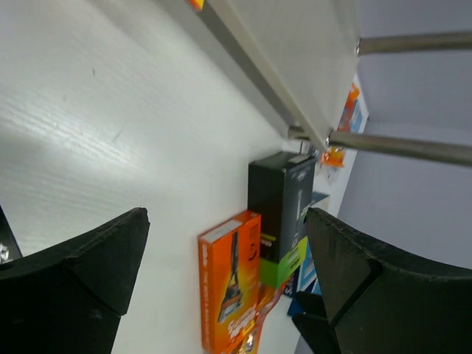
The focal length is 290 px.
In this picture, the silver post at (459, 40) is positioned, with respect to the orange cardboard Gillette razor box at (228, 247), to the right.
The vertical direction in the picture that takes the orange cardboard Gillette razor box at (228, 247) to the silver post at (459, 40) is up.
